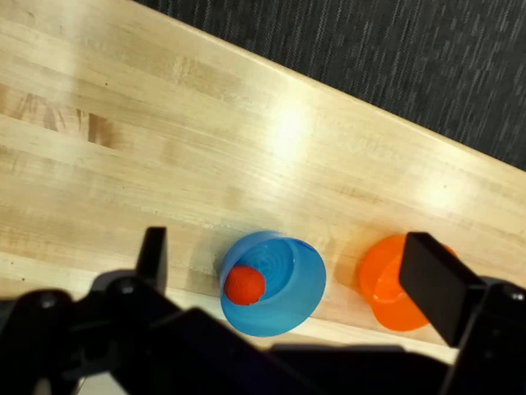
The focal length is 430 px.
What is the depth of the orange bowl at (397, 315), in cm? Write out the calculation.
True span ≈ 11.3 cm
Edges: (375, 243), (399, 331)
Apparent span = √((399 − 375)² + (331 − 243)²) = 91 px
Depth = focal length × true span / apparent span = 430 × 11.3 / 91 = 53.4 cm
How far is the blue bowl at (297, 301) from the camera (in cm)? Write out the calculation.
True span ≈ 11.8 cm
Edges: (220, 284), (325, 284)
Apparent span = 325 − 220 = 105 px
Depth = focal length × true span / apparent span = 430 × 11.8 / 105 = 48.3 cm
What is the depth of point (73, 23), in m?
0.369
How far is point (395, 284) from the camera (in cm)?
55.1
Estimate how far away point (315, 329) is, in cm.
54.4
